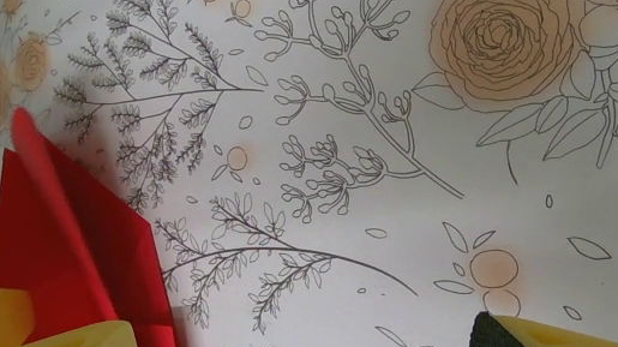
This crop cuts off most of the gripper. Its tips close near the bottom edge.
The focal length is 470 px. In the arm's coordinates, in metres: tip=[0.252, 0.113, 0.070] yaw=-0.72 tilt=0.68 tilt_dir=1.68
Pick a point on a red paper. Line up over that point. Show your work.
Red paper: pixel (70, 244)
Spot straight below the gripper: (403, 275)
Error right in the image ~ -0.134 m
Error up in the image ~ 0.004 m
Image right, in the arm's axes = (cos(yaw), sin(yaw)) = (cos(-0.72), sin(-0.72)) = (0.752, -0.659)
Image up, in the arm's axes = (-sin(yaw), cos(yaw)) = (0.659, 0.752)
Move = error right * image right + error up * image up = -0.134 * (0.752, -0.659) + 0.004 * (0.659, 0.752) = (-0.098, 0.091) m
Target = tip + move = (0.252, 0.113) + (-0.098, 0.091) = (0.154, 0.204) m
Length of the move = sqrt((-0.098)**2 + 0.091**2) = 0.134 m
Lined up to begin with (within 0.02 m)? 0.134 >= 0.02, so no
